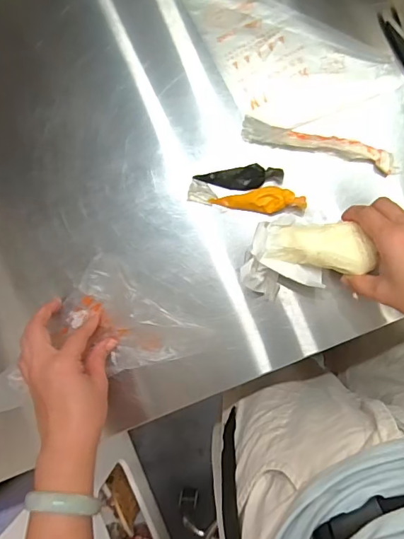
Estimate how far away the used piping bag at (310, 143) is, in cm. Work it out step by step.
Endpoints: (242, 126), (394, 164)
Physical size ≈ 15.8 cm
Size in the image = √((394 - 242)² + (164 - 126)²) = 157 px
Focal length ≈ 450 px
Depth = focal length · physical size / size in the image = 450 · 15.8 / 157 = 45.3 cm
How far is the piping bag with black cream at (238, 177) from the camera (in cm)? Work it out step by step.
Endpoints: (192, 178), (283, 172)
Physical size ≈ 9.2 cm
Size in the image = √((283 - 192)² + (178 - 172)²) = 91 px
Depth = focal length · physical size / size in the image = 450 · 9.2 / 91 = 45.5 cm
